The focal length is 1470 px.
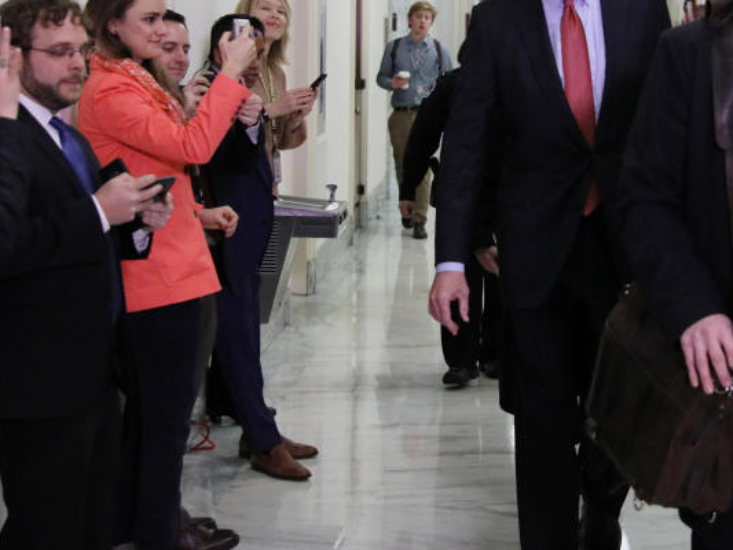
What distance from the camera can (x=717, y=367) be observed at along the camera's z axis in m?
2.47

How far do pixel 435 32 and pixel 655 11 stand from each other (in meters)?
17.5

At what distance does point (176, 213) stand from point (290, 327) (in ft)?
13.2

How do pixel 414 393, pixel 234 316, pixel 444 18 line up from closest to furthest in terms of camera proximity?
pixel 234 316 < pixel 414 393 < pixel 444 18

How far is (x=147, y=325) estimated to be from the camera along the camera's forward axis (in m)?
3.49

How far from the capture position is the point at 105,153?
358 cm

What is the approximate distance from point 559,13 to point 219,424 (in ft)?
8.88

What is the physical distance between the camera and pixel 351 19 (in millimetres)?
10798

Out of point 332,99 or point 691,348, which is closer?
point 691,348

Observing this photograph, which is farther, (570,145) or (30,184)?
(570,145)

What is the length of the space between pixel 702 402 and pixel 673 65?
0.61 meters

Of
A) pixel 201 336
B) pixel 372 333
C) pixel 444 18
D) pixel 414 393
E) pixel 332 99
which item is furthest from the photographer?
pixel 444 18

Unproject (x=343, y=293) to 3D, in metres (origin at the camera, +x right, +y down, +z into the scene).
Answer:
(-0.14, 0.11, 8.81)

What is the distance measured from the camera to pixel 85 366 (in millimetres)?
2776

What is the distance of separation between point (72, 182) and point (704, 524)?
1.33 metres

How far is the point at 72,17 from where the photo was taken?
112 inches

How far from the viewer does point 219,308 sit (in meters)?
4.68

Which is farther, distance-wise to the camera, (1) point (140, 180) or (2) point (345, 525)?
(2) point (345, 525)

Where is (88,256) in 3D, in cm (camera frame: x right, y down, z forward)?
(-53, -4, 277)

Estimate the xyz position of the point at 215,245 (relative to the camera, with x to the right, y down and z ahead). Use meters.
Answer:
(-0.42, -0.08, 4.09)

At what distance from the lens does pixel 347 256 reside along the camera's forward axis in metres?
10.3

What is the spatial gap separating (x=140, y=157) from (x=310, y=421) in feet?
7.52

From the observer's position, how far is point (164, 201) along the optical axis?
3.13 metres
